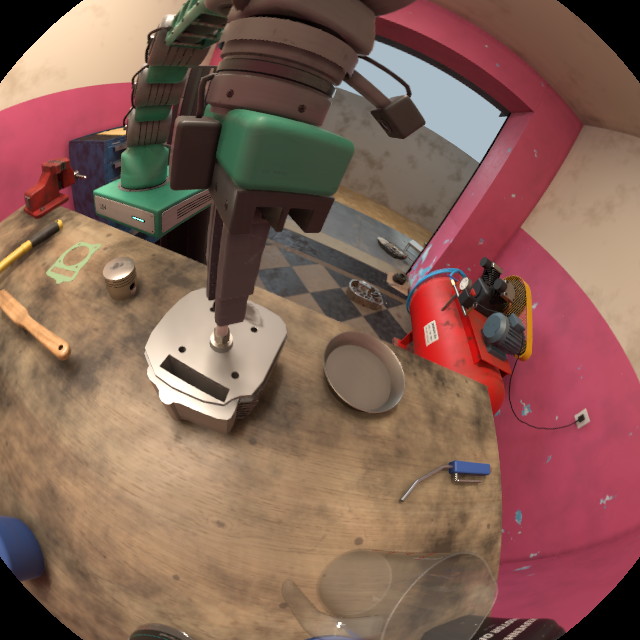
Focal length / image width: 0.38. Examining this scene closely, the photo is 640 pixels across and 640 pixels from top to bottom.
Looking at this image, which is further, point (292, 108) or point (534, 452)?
point (534, 452)

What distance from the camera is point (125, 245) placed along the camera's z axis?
0.35 m

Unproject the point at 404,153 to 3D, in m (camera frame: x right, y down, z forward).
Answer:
(1.684, -3.318, 3.778)

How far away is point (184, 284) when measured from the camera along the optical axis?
353 millimetres

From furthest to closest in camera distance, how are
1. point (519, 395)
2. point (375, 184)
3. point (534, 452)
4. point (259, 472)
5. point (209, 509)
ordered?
1. point (375, 184)
2. point (519, 395)
3. point (534, 452)
4. point (259, 472)
5. point (209, 509)

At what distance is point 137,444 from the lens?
0.610 ft

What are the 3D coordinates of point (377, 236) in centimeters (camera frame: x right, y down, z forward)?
(81.6, -118.5, 320.2)

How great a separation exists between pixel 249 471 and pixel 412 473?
8.88 inches

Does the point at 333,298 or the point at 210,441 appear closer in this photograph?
the point at 210,441

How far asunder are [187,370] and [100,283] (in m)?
0.27

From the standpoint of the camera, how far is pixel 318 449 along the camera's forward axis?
26.7 cm

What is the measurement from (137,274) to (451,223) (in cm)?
248.8

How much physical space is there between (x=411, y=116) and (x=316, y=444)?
0.33 metres

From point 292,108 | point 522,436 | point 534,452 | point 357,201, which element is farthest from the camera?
point 357,201

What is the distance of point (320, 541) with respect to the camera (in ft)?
0.62

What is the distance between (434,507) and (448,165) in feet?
17.81

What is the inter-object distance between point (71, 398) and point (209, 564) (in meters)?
0.25

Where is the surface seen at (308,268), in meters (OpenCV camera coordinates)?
(-0.101, -0.452, 2.072)

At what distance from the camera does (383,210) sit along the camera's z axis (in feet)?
14.25

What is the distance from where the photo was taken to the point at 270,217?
10.0 cm

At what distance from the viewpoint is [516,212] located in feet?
4.95

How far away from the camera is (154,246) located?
0.38 m

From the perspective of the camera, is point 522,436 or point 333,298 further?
point 333,298
